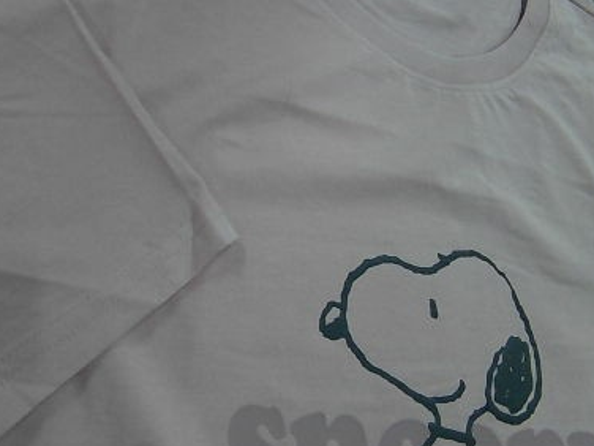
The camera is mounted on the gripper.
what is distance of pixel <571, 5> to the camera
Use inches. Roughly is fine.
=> 18 inches
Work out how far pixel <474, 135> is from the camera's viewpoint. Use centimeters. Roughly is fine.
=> 39 centimeters
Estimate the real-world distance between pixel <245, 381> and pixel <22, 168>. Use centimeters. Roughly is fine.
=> 12 centimeters
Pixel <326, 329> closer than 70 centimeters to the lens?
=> yep
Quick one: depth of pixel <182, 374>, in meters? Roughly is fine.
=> 0.28 meters
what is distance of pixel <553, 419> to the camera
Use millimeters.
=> 362 millimeters
